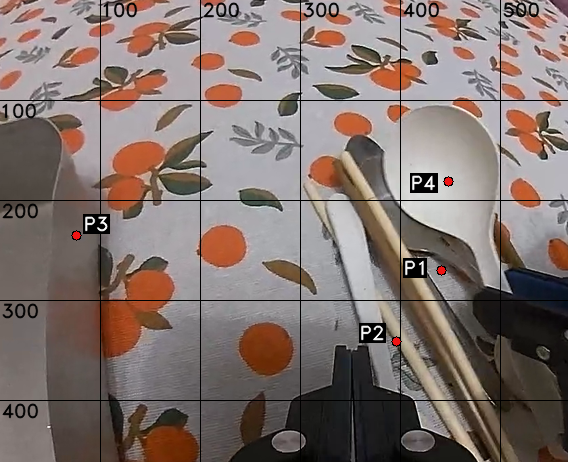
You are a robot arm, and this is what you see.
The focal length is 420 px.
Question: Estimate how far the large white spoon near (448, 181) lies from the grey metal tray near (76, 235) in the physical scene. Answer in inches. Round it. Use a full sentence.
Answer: The estimated distance from the large white spoon near (448, 181) to the grey metal tray near (76, 235) is 6 in.

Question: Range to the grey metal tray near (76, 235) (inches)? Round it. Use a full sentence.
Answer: As far as I can tell, the grey metal tray near (76, 235) is 6 in from the camera.

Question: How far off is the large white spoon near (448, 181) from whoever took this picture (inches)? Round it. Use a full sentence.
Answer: The camera sees the large white spoon near (448, 181) at a depth of 7 in.

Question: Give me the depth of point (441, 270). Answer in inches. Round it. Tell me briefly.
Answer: The depth of point (441, 270) is 7 in.

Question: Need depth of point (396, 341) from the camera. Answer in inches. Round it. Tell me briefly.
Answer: The range from the camera to point (396, 341) is 6 in.

